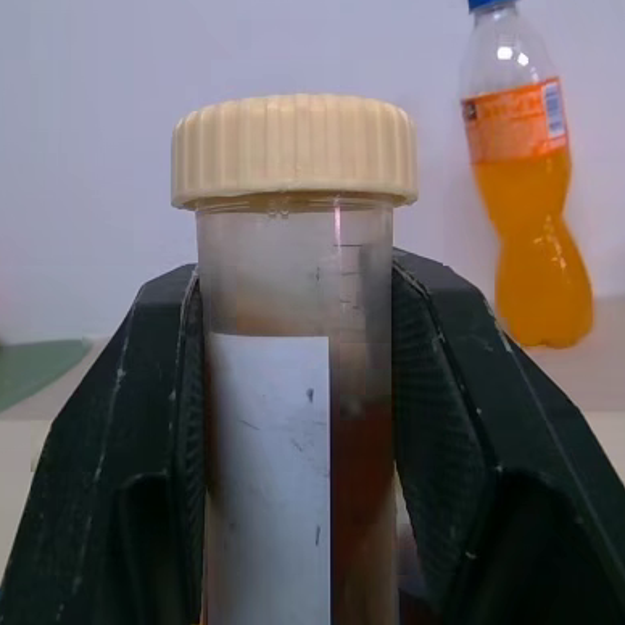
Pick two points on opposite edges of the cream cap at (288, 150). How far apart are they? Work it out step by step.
Actual size: about 3.2 cm
Edges: (173, 153), (415, 147)
Size in the image = sqrt((415 - 173)^2 + (153 - 147)^2) = 242 px
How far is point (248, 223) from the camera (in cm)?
7.9
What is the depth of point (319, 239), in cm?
7.8
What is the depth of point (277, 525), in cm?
7.7
